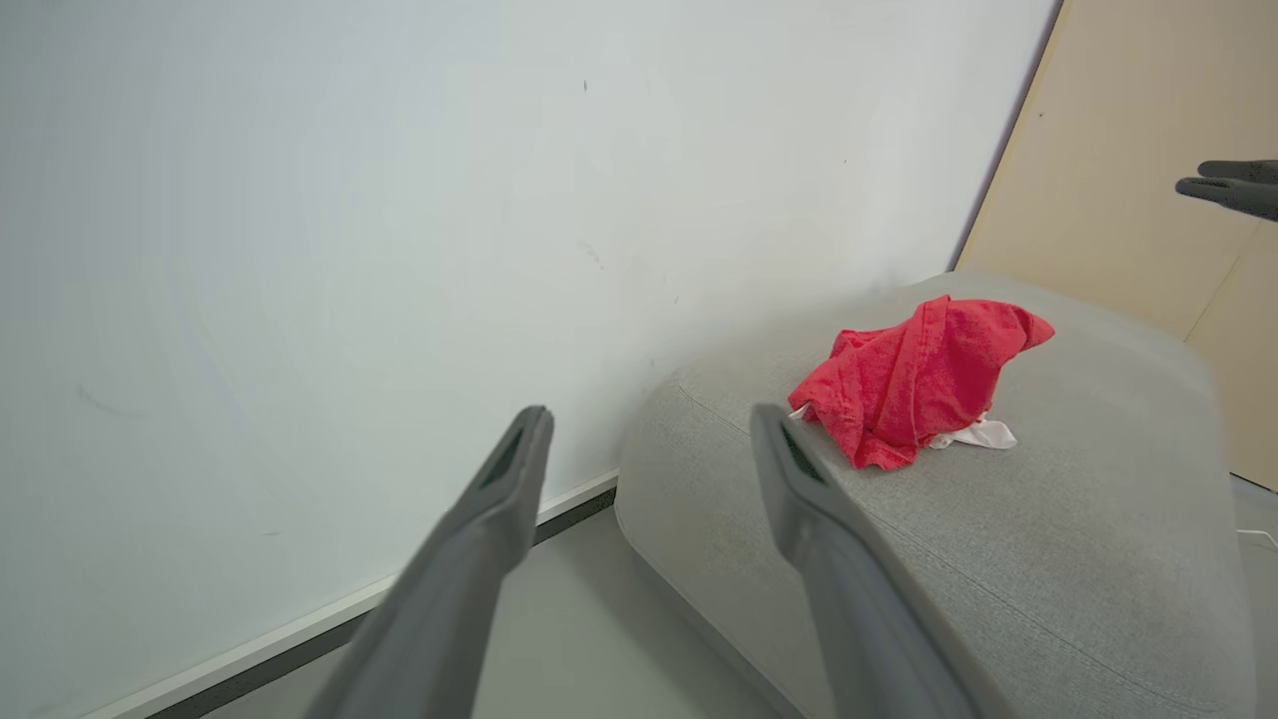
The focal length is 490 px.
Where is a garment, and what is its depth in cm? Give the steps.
Pixel: (899, 390)
Edge pixels: (841, 448), (982, 300)
Size in pixels = √((982 - 841)² + (448 - 300)²) = 204 px
Real size ≈ 17.5 cm
Distance = focal length · real size / size in pixels = 490 · 17.5 / 204 = 42.0 cm
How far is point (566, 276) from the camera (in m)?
0.57
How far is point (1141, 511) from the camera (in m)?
0.39
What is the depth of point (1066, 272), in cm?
119.9
